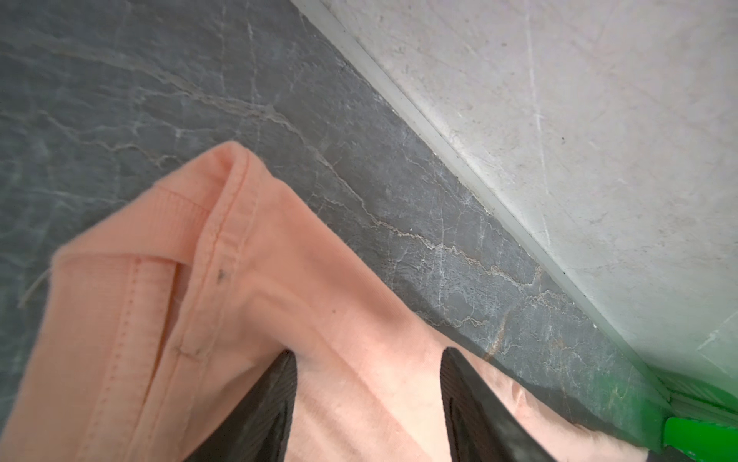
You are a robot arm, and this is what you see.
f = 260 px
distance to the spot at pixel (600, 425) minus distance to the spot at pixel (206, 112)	194mm
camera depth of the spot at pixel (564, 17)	98mm
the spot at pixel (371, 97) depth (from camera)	123mm
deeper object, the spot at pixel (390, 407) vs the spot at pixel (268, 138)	the spot at pixel (390, 407)
